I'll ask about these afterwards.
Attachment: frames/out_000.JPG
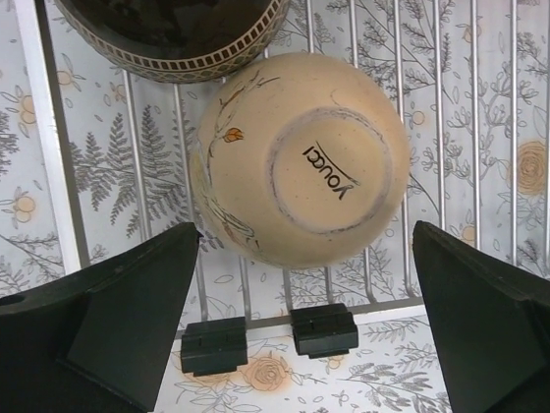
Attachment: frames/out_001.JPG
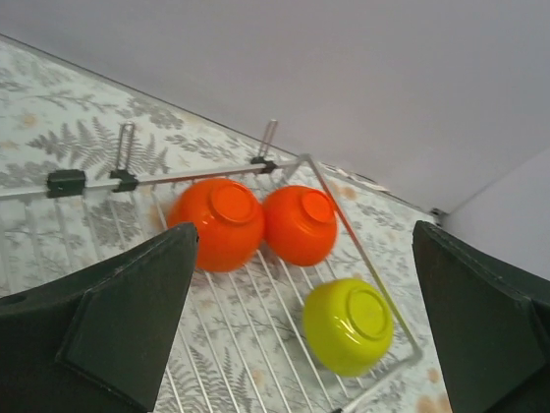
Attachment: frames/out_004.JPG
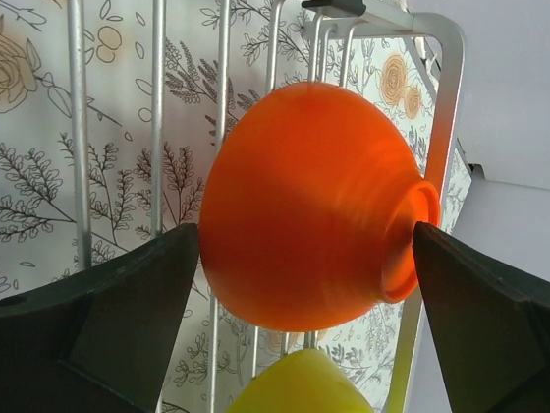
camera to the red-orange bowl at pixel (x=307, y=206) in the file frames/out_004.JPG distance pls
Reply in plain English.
The depth of the red-orange bowl at pixel (x=307, y=206) in the file frames/out_004.JPG is 123 mm.
